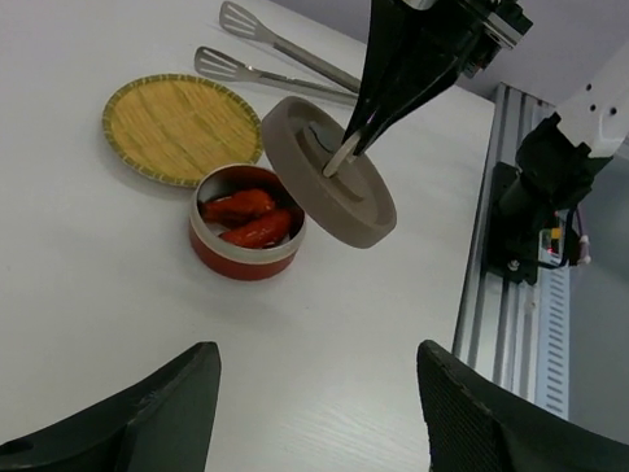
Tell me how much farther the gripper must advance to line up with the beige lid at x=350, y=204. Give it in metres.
0.165 metres
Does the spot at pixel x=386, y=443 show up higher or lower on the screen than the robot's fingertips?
Lower
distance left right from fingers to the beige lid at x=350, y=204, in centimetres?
Right 2.3 centimetres
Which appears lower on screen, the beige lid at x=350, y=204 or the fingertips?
The fingertips
